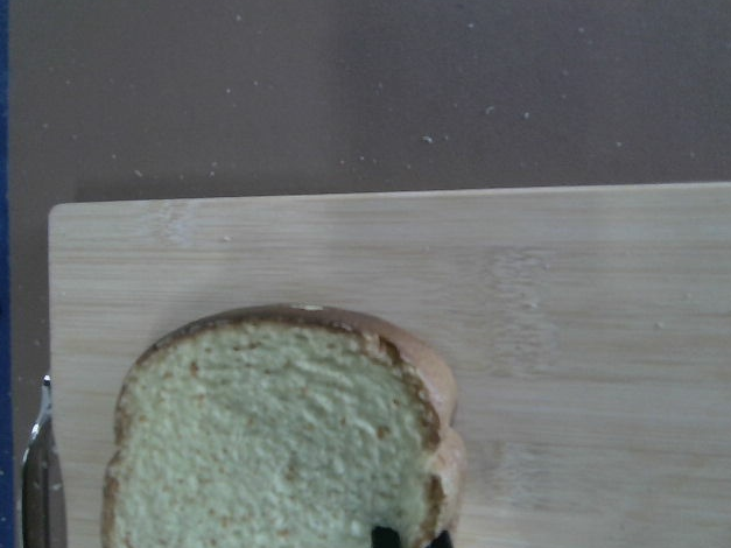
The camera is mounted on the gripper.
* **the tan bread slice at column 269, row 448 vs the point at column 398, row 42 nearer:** tan bread slice at column 269, row 448
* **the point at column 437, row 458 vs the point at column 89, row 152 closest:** point at column 437, row 458
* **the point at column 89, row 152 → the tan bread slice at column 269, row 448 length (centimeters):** 14
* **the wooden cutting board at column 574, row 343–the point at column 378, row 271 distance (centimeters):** 6
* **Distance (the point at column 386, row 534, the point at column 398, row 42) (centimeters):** 15
